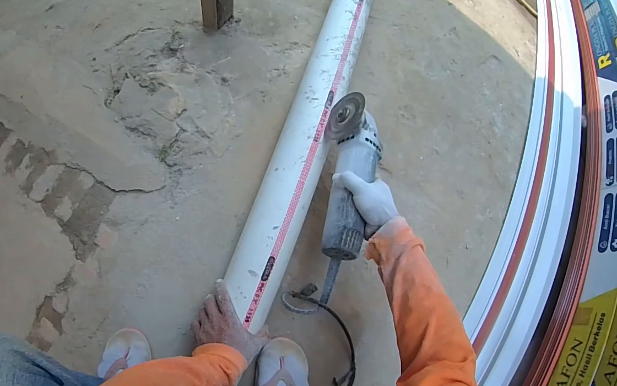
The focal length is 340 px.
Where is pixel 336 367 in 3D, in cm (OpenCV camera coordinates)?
(6.5, 31.8, 57.2)

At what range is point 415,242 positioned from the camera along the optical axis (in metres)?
0.418

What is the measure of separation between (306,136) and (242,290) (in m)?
0.268

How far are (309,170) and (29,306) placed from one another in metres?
0.612

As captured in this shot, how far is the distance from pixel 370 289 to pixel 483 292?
11.35 inches

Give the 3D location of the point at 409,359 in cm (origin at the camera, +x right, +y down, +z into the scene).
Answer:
(13.4, 19.6, 37.1)

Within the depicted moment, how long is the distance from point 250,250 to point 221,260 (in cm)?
9.8

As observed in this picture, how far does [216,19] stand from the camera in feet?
2.080

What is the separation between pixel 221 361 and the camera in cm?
39.7

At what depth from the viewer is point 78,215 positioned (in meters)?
0.544

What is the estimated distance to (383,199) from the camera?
0.456m

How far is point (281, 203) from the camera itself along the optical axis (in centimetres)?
52.7

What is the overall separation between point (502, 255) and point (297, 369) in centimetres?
53.1

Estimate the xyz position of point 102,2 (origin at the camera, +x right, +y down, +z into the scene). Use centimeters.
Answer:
(-48.2, -51.4, 64.7)

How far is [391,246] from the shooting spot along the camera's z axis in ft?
1.412

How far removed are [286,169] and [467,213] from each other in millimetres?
436

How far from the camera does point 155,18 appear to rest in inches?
25.98

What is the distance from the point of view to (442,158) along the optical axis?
716 millimetres
